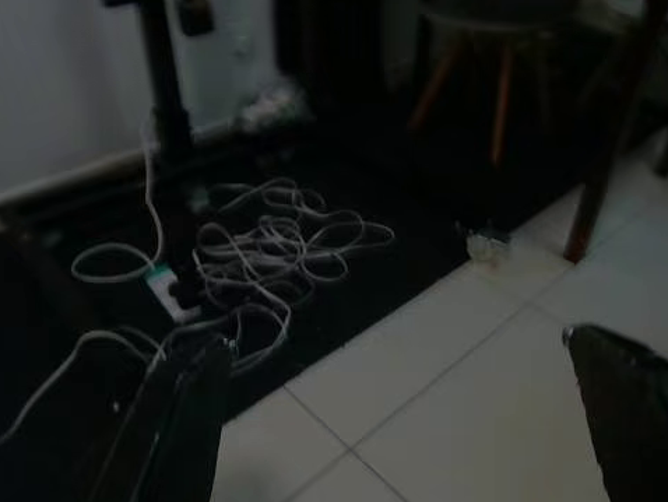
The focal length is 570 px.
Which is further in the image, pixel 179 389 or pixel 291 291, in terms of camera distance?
pixel 291 291

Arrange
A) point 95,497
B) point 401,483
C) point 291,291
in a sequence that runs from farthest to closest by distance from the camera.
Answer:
point 291,291, point 401,483, point 95,497

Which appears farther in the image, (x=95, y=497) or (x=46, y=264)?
(x=46, y=264)

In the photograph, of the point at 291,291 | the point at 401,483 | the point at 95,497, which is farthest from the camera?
the point at 291,291

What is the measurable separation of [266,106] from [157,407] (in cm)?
162.1

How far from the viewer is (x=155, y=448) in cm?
7.3

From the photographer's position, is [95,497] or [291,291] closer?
[95,497]

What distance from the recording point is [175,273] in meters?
1.280

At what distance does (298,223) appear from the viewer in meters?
1.456

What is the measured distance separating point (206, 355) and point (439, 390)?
3.343ft

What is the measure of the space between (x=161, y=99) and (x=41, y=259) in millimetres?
476

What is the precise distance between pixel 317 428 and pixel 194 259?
52.1 centimetres

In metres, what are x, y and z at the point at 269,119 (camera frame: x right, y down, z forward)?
(-0.186, -0.374, 1.632)

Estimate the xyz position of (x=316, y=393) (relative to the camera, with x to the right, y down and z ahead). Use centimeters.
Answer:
(-3.3, 26.5, 105.2)

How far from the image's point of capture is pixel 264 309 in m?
1.211

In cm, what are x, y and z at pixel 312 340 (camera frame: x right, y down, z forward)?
(-4.4, 18.2, 115.2)

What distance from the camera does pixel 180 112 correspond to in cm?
142.0

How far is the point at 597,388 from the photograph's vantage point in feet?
0.325

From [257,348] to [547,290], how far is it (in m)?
0.655

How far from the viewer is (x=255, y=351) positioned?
44.30 inches

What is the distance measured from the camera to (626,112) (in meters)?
1.120

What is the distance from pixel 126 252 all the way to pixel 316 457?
2.268 ft

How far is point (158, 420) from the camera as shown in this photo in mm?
77
